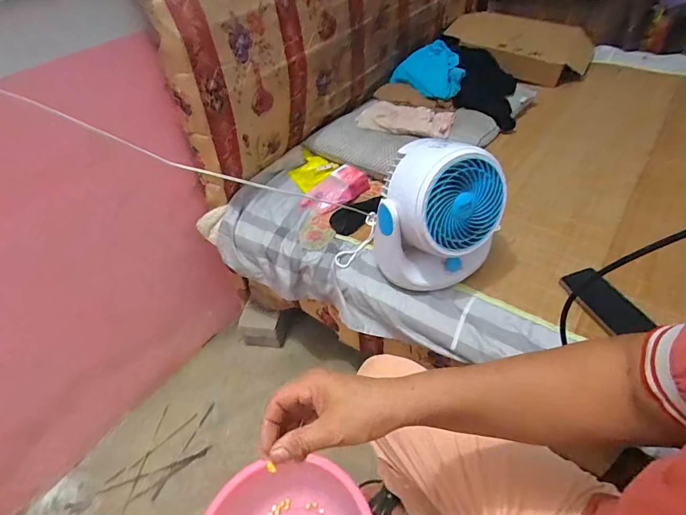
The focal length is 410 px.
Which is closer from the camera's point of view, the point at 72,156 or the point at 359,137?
the point at 72,156

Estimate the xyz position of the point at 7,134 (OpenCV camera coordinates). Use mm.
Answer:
(-527, -193, 637)

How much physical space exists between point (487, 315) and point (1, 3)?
89.4 cm

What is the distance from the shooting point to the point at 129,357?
3.312ft

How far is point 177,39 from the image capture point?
73.6cm

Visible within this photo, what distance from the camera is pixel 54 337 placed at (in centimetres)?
86.5

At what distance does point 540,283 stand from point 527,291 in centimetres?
3.7

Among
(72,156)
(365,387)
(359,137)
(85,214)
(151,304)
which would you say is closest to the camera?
(365,387)

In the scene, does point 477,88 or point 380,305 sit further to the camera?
point 477,88

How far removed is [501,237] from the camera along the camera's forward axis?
0.890m

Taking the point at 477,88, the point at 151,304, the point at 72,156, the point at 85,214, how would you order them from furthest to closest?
the point at 477,88 → the point at 151,304 → the point at 85,214 → the point at 72,156

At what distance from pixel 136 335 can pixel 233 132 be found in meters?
0.548

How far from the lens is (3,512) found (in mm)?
897

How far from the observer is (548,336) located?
701 millimetres

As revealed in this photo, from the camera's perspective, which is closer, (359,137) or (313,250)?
(313,250)

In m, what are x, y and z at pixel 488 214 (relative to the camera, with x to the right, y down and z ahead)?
(0.249, -0.074, 0.696)

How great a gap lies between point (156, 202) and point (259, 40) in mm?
417

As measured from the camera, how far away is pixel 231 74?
823mm

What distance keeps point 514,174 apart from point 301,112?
1.883 feet

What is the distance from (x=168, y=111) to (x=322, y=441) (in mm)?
697

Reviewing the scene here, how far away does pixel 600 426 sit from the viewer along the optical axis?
1.153ft

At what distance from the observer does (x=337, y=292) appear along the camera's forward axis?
822 millimetres

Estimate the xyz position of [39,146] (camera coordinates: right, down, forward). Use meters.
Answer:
(-0.507, -0.186, 0.678)
